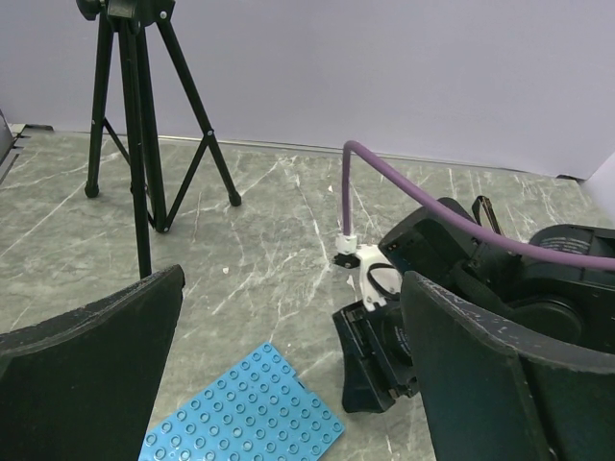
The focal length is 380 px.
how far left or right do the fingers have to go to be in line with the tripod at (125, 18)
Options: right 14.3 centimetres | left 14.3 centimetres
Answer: left 14.3 centimetres
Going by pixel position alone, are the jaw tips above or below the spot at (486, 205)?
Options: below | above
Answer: below
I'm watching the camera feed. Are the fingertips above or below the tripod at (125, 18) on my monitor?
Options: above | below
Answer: below
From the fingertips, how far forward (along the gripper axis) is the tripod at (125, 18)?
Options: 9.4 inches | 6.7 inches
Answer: 9.4 inches
